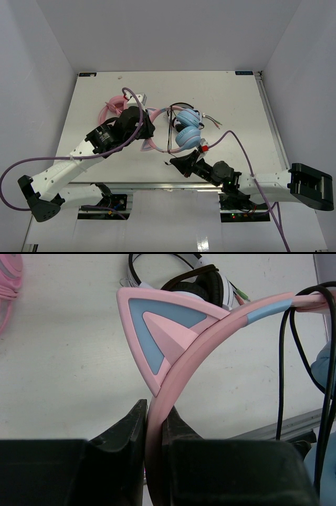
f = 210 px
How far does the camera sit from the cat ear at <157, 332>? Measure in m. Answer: 0.097
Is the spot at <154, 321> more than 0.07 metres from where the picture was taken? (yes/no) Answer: Yes
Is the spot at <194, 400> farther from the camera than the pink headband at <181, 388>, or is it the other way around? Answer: spot at <194, 400>
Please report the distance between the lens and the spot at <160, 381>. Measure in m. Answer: 0.101
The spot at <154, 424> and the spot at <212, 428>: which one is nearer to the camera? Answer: spot at <154, 424>
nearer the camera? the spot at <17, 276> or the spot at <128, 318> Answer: spot at <128, 318>
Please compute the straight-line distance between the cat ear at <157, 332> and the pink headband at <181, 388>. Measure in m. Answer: 0.029
